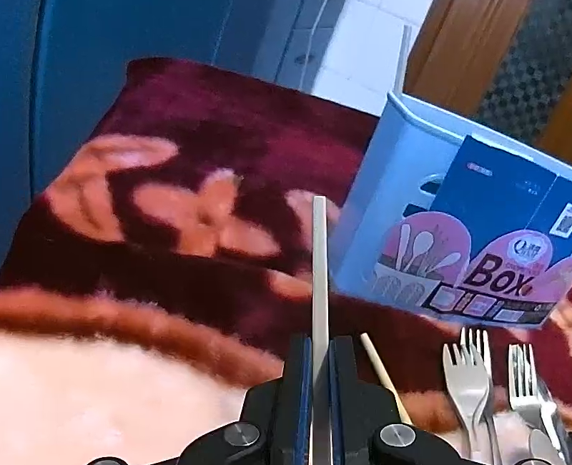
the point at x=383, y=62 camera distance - 58.9in
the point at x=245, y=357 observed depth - 8.2in
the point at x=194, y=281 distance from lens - 9.4in
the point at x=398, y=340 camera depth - 9.7in
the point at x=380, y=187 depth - 9.5in
